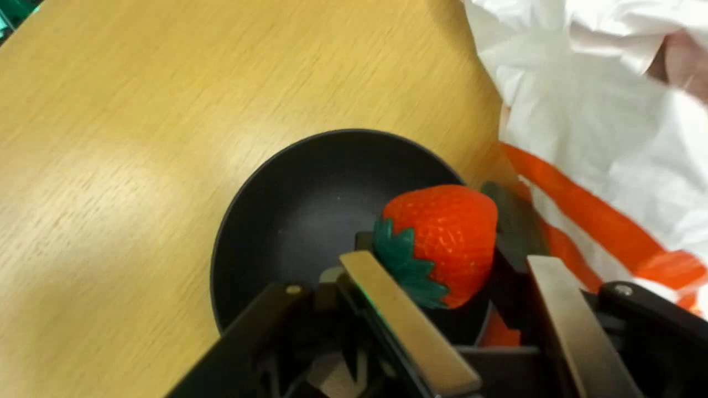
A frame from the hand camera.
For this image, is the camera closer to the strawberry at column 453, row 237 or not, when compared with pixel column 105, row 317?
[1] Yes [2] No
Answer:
1
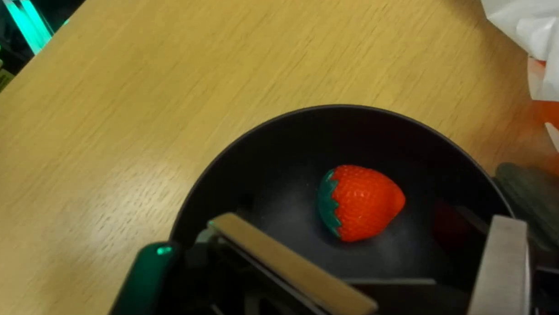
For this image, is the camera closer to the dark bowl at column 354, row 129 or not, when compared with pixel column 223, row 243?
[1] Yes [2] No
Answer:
2
